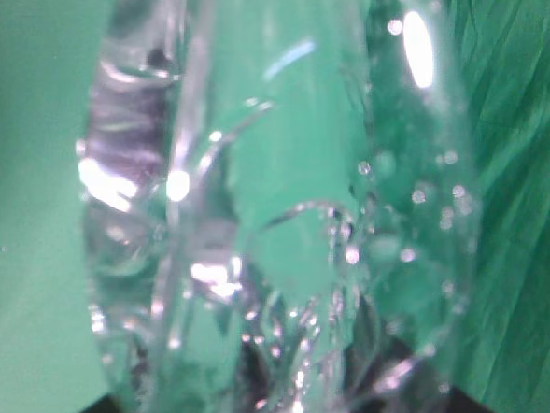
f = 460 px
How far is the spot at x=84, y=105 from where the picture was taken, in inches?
8.2 in
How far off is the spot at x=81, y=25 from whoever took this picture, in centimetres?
19.7 cm
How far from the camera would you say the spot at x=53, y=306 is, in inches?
8.4 in
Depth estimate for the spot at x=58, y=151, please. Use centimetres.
19.7 cm
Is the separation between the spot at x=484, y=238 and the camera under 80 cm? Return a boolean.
true
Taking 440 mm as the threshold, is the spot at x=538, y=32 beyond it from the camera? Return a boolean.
false
